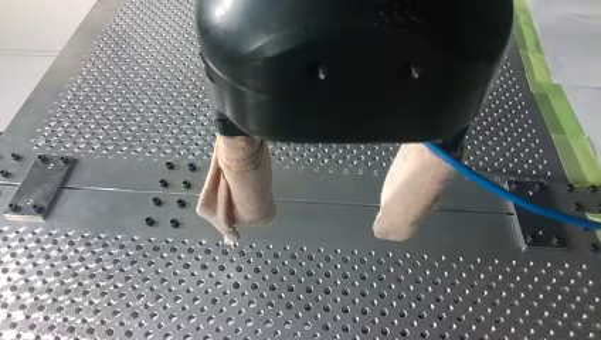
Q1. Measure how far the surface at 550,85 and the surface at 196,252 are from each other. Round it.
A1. ~24 inches

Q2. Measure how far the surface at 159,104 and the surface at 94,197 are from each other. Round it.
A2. ~7 inches

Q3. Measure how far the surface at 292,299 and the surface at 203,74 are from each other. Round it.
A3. ~16 inches

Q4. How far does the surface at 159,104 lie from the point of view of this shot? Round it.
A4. ~26 inches

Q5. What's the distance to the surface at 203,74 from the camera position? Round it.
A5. ~28 inches

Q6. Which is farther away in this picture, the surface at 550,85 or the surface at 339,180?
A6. the surface at 550,85

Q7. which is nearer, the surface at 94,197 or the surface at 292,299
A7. the surface at 292,299

